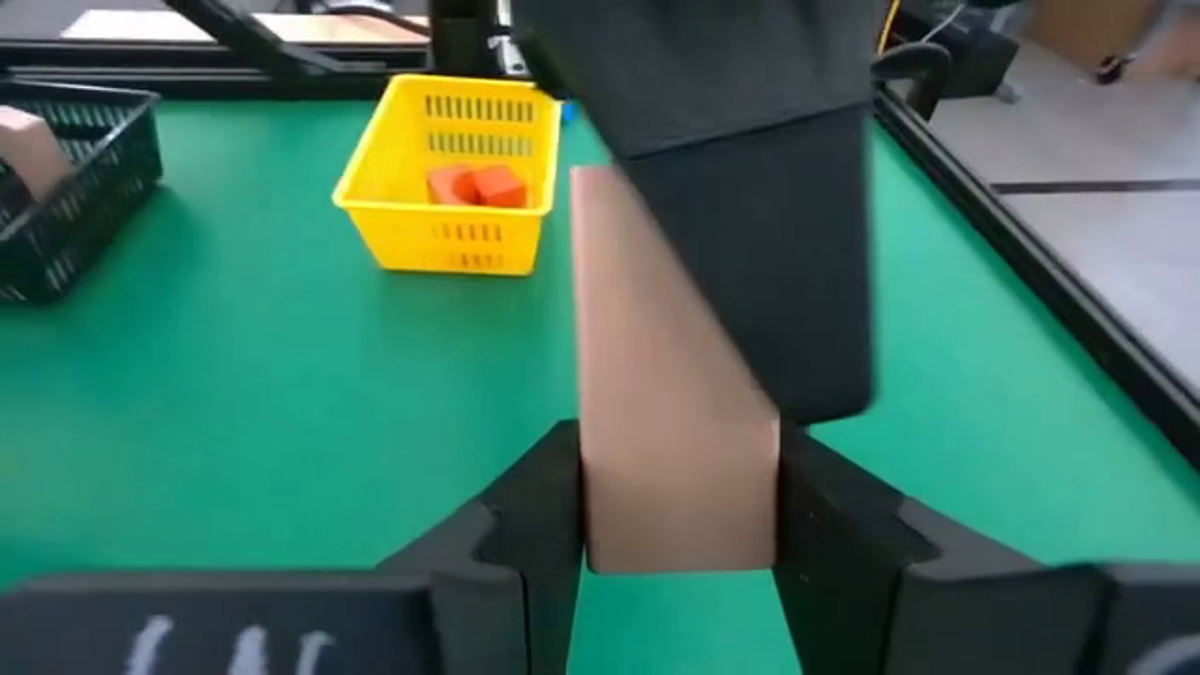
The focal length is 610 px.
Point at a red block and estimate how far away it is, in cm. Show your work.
Position in the image: (501, 188)
Endpoints: (477, 186), (525, 186)
Size in the image = 525 - 477 = 48 px
Actual size ≈ 3.1 cm
Depth = focal length * actual size / size in the image = 610 * 3.1 / 48 = 39.4 cm
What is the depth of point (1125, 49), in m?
2.582
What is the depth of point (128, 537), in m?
0.244
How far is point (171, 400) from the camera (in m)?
0.289
